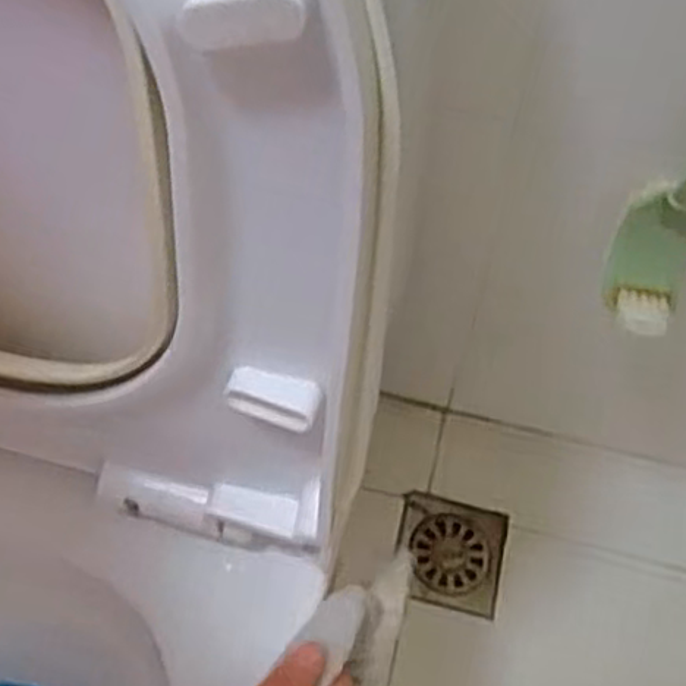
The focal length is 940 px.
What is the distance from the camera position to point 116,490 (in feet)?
1.703

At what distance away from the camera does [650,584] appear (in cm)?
91.5

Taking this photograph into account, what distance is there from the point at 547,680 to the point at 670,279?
41.6cm

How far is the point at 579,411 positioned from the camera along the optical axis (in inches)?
36.86

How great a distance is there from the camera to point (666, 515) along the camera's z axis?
3.185 feet

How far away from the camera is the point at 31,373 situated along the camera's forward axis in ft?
1.408

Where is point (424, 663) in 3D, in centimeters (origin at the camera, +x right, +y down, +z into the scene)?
(7.3, 28.5, 88.5)

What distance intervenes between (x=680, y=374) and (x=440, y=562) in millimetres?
292

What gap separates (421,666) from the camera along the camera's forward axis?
88.4 cm

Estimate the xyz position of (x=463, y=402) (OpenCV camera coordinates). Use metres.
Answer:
(0.124, 0.058, 0.980)

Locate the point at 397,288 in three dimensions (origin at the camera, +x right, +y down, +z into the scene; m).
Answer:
(0.053, -0.055, 0.902)

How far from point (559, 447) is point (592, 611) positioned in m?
0.163

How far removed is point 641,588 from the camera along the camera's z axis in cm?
91.4

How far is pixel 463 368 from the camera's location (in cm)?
93.5

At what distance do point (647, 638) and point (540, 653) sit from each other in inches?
3.79

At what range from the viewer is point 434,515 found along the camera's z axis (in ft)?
3.132
